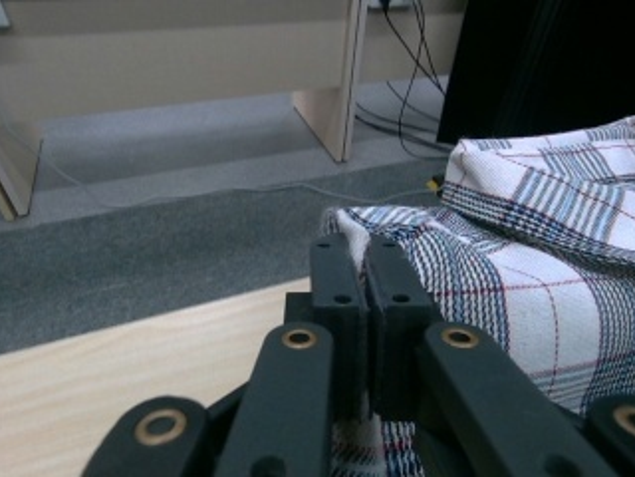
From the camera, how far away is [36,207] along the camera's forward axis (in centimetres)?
148.8

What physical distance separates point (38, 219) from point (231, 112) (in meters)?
1.012

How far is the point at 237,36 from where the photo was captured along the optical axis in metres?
1.312

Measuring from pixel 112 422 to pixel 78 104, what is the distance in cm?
126.3

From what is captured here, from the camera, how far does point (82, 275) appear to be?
1.263 meters

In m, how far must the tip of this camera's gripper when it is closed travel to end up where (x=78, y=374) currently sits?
0.276

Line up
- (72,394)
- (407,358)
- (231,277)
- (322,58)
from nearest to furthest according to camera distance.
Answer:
(407,358) → (72,394) → (231,277) → (322,58)

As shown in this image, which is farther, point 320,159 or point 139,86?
point 320,159

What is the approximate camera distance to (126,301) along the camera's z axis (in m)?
1.198

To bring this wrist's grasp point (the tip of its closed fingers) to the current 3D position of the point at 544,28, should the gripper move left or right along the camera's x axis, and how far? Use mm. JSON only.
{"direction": "right", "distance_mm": 642}

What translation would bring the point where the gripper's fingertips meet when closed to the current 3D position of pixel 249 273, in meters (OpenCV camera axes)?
(-0.218, 0.098, 1.198)

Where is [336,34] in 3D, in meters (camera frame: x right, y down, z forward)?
(0.063, -0.677, 1.430)

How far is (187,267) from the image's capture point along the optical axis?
51.64 inches

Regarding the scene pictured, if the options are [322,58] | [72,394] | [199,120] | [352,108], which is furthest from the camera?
[199,120]

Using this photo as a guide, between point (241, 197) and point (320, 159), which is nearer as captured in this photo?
point (241, 197)

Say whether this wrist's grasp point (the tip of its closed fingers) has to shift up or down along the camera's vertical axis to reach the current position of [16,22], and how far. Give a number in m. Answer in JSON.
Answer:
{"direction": "up", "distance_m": 0.559}

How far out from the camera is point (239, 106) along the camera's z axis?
216.1cm

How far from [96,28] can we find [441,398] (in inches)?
54.81

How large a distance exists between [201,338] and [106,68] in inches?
46.83

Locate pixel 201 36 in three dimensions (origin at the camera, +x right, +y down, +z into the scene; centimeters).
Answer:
(-34.5, -59.8, 127.3)

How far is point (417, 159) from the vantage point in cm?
185.6

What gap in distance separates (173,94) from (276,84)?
0.341 meters

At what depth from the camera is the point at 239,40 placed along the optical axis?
4.329 feet

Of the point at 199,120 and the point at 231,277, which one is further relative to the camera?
the point at 199,120

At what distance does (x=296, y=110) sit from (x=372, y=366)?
7.139 ft

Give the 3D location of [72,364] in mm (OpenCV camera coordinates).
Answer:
(-177, 91, 309)

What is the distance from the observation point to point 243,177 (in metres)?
1.691
